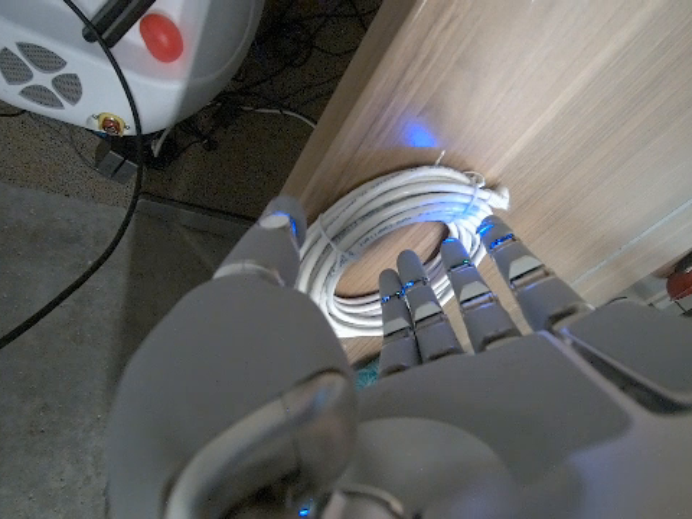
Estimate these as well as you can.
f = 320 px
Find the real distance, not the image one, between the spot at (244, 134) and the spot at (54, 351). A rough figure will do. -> 29 inches
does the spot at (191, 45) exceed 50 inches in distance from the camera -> Nope
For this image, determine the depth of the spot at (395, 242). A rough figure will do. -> 9 inches
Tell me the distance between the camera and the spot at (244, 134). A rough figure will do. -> 43 inches
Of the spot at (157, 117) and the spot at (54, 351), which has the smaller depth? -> The spot at (157, 117)
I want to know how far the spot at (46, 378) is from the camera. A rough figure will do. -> 29 inches
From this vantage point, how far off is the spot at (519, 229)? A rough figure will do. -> 11 inches
